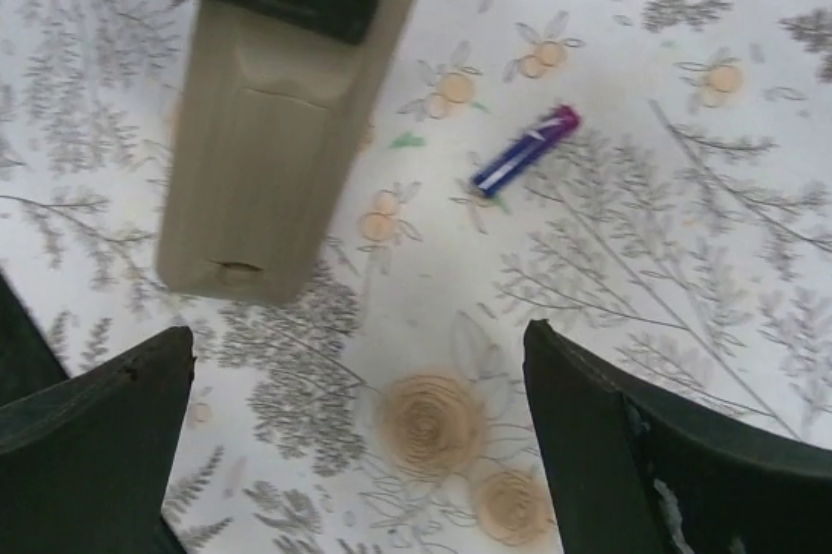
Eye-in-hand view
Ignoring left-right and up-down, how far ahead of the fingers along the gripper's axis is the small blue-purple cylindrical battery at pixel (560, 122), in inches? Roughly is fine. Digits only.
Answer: 4
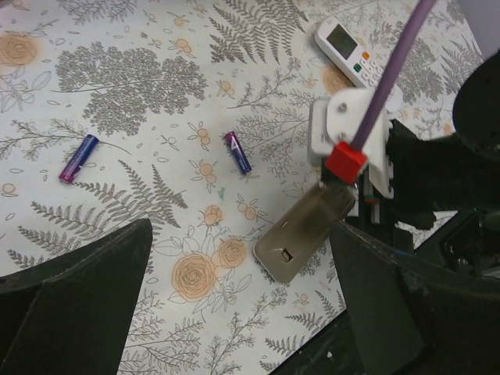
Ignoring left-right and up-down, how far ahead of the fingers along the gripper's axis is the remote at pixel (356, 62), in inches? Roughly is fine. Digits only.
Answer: 11
